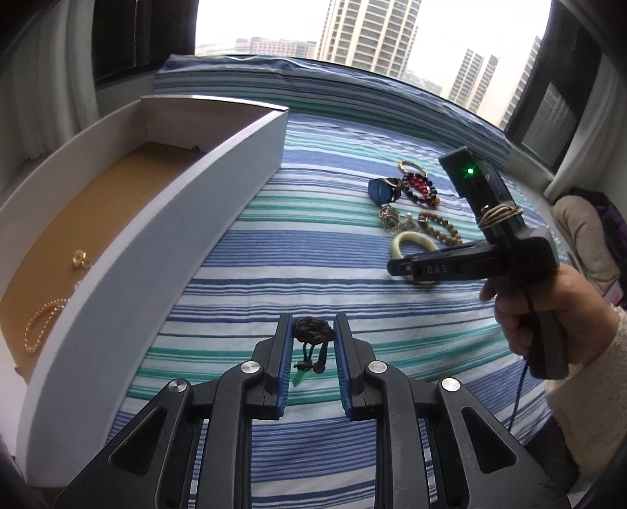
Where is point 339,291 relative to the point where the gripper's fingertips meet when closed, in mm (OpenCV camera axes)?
(29, -2, 114)

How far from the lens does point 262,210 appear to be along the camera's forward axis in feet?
0.974

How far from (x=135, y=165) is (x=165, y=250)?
0.290m

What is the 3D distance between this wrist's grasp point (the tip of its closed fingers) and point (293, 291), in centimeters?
10.6

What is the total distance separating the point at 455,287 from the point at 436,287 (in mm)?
35

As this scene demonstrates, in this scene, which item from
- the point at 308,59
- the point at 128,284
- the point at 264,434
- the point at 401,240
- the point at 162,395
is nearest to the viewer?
the point at 162,395

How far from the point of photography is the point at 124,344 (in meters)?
0.135

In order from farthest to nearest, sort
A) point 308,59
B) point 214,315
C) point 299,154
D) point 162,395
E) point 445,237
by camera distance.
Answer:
point 308,59
point 299,154
point 445,237
point 214,315
point 162,395

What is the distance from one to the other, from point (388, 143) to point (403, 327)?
0.450 m

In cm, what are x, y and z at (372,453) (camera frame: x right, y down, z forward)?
(5.1, 16.3, 14.9)

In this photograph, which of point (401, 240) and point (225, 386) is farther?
point (401, 240)

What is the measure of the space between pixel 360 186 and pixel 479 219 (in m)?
0.248

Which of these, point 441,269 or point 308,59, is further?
point 308,59

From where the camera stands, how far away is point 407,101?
535 mm

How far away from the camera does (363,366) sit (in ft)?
0.263

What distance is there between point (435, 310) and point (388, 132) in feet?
1.690

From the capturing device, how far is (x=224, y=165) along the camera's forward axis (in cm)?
20.2

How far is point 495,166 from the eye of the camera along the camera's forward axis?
0.662 metres

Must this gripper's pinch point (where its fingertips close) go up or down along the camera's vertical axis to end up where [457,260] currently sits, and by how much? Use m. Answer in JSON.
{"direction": "up", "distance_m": 0.034}

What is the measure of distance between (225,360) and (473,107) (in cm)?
111.6

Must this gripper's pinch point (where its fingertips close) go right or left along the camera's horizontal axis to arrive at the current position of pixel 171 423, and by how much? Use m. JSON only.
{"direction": "left", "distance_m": 0.038}

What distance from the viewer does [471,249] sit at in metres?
0.146

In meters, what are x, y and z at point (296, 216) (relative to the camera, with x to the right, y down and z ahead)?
(-0.019, -0.054, 0.300)

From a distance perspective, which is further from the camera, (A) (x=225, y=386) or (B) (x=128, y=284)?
(B) (x=128, y=284)

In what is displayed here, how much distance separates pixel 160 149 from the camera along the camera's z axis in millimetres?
351

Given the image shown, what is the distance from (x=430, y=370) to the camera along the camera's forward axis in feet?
0.666

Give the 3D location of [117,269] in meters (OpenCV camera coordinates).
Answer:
(-0.120, 0.007, 0.115)
